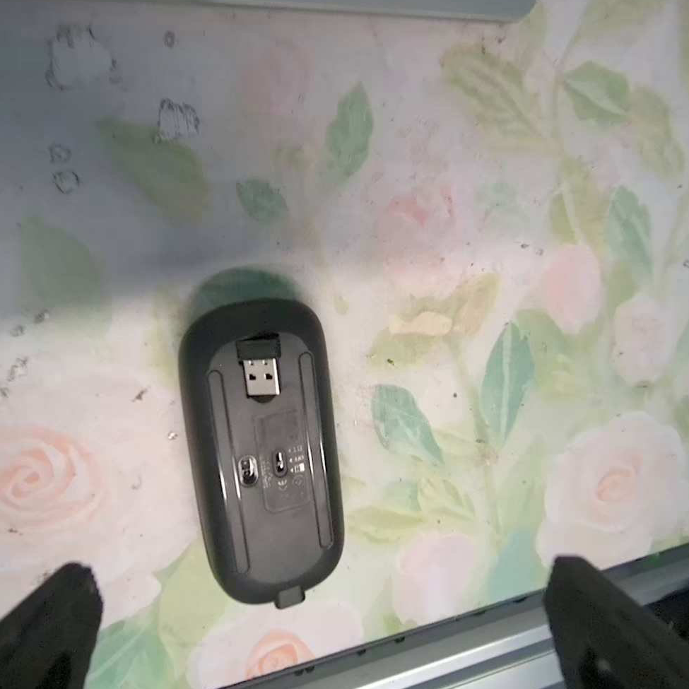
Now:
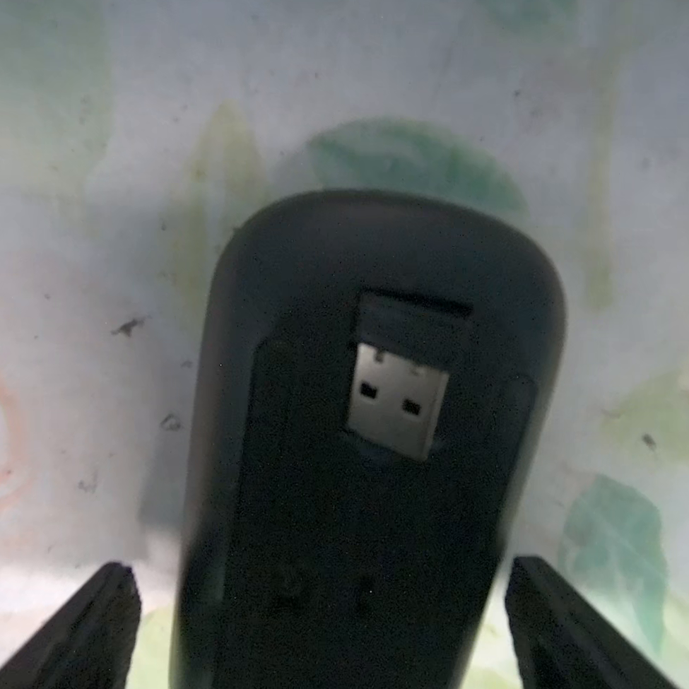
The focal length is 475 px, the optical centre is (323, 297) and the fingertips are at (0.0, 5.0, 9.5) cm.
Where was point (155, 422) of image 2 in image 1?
[164, 438]
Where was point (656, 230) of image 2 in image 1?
[353, 275]
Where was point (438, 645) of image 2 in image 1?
[322, 479]
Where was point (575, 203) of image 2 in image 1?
[317, 276]
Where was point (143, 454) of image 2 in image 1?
[162, 458]
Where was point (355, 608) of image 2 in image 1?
[277, 471]
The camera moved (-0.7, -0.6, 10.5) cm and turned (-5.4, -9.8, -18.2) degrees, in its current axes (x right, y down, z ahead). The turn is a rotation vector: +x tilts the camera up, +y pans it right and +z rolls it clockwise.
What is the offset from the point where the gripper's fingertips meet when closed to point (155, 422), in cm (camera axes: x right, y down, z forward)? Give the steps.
Match in image 1: (164, 438)
Lens distortion: small, but non-square pixels can throw off triangulation
Estimated depth ≈ 9.2 cm
Right of the camera = (x − centre x) × depth ÷ focal length = (155 − 323) × 9.2 ÷ 475 = -3.3 cm
Down from the camera = (y − centre y) × depth ÷ focal length = (422 − 297) × 9.2 ÷ 475 = 2.4 cm
From the fingertips = (right, down, depth) − fingertips = (-3.3, 2.4, 9.2) − (0.0, 5.0, 9.5) = (-3.3, -2.6, -0.3) cm
Between the fingers? no
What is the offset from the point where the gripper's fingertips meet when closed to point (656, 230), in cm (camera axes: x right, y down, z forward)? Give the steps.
Match in image 1: (353, 275)
Lens distortion: small
Corrected for the turn = (353, 275) rotated by (5.4, 9.8, 18.2) degrees = (448, 253)
Shift in x = 448 − 656 = -208 px
Pixels from centre = 448 − 323 = 125 px
Depth = (focal length × move right − pixels from centre × move ahead) ÷ shift = (475 × (-0.7) − 125 × 10.5) ÷ (-208) = (-332.5 − 1312.5) ÷ (-208) = -1645 ÷ (-208) = 7.9 cm
Right of the camera = (x − centre x) × depth ÷ focal length = (656 − 323) × 7.9 ÷ 475 = 5.5 cm
Down from the camera = (y − centre y) × depth ÷ focal length = (230 − 297) × 7.9 ÷ 475 = -1.1 cm
From the fingertips = (right, down, depth) − fingertips = (5.5, -1.1, 7.9) − (0.0, 5.0, 9.5) = (5.5, -6.1, -1.6) cm
Between the fingers? no
